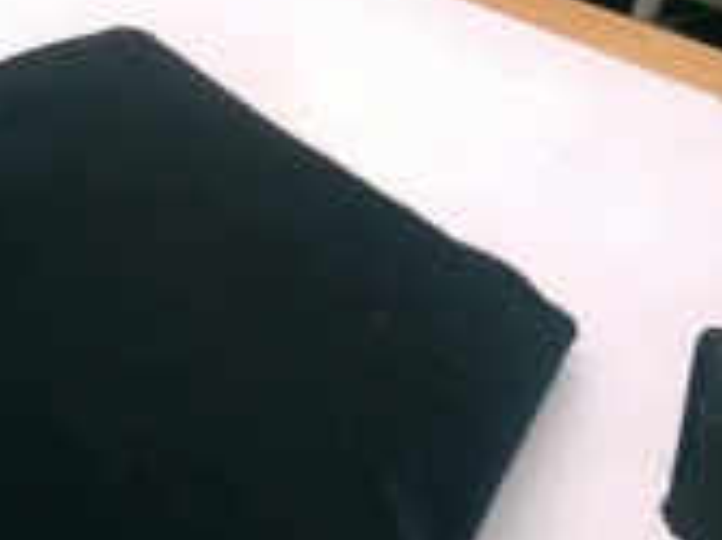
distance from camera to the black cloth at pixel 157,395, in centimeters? I'd say 20.1 centimetres.
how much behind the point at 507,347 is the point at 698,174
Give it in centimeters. 11.8 centimetres farther.
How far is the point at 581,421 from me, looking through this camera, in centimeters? 25.4 centimetres.
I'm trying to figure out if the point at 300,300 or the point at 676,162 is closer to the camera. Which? It looks like the point at 300,300 is nearer.
